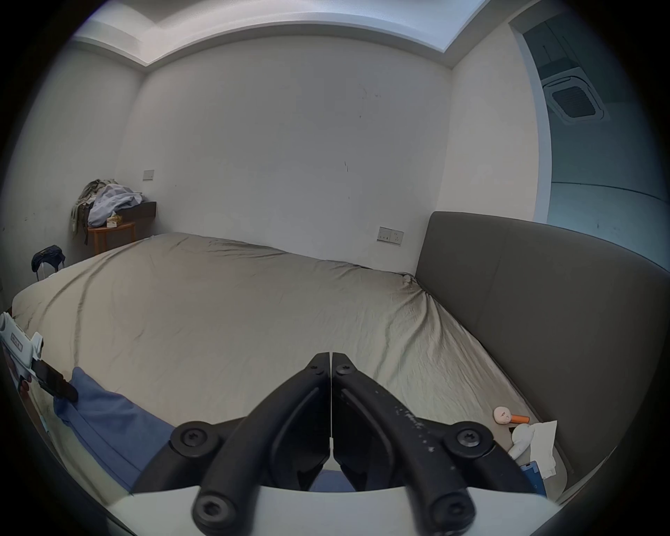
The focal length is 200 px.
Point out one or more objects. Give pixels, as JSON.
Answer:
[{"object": "grey padded headboard", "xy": [544, 308]}, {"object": "small wooden table", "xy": [98, 240]}]

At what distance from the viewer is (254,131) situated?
1.100 meters

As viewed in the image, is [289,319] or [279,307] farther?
[279,307]

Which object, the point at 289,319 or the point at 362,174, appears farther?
the point at 362,174

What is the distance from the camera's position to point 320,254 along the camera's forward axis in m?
1.360

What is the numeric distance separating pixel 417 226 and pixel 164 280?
1489mm

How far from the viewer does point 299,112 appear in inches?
42.02

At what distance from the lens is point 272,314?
1.993 feet

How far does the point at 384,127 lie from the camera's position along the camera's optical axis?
1.100 metres

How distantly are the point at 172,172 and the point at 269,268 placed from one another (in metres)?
1.304

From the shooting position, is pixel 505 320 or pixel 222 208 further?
pixel 222 208

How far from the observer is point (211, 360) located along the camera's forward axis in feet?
1.182

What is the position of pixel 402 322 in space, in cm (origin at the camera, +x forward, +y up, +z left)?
(71.5, -20.6, -25.8)

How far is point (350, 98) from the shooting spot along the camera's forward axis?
1035 mm

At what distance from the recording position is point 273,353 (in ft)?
1.454

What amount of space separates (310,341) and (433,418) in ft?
1.216

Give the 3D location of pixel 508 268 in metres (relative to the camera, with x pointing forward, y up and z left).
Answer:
(0.519, 0.002, -0.605)

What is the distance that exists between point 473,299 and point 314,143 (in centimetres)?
127.7
